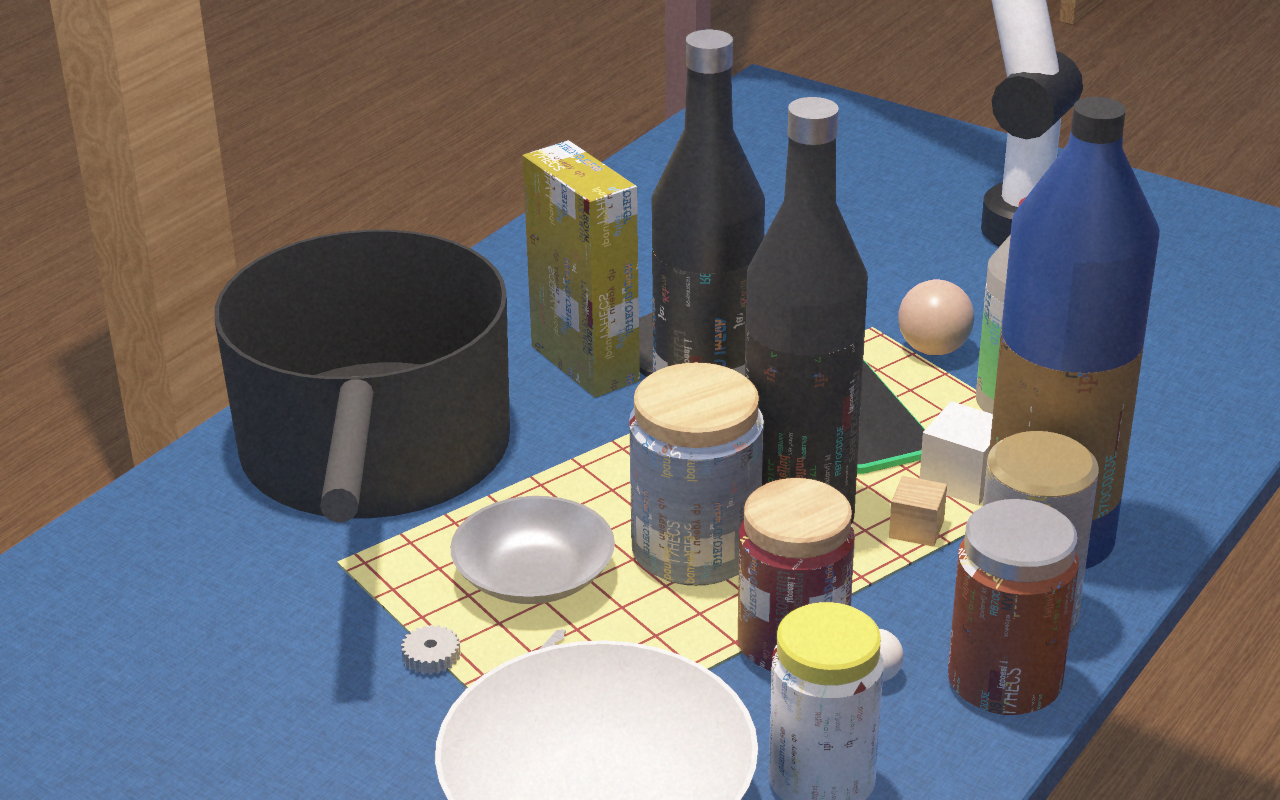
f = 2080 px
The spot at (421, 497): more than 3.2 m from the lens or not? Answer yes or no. No
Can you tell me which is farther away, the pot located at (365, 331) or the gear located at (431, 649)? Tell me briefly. Farther: the pot
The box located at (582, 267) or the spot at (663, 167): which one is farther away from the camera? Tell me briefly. The spot at (663, 167), by depth.
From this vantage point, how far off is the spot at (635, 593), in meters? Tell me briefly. Approximately 1.34 m.
